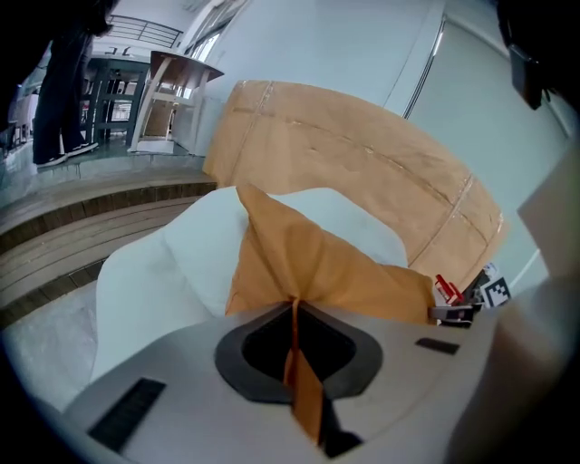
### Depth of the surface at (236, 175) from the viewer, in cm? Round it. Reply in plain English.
About 91cm from the camera.

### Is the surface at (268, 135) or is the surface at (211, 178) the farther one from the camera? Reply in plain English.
I'd go with the surface at (211, 178).

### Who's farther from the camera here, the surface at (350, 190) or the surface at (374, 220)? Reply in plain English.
The surface at (350, 190), by depth.

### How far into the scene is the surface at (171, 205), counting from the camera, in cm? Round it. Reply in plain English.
It's roughly 67cm from the lens.

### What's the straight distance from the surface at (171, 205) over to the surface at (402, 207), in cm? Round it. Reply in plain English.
Close to 125cm.

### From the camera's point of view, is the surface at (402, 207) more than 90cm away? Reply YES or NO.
NO

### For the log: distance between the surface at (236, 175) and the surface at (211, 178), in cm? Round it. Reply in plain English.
Somewhere around 26cm.

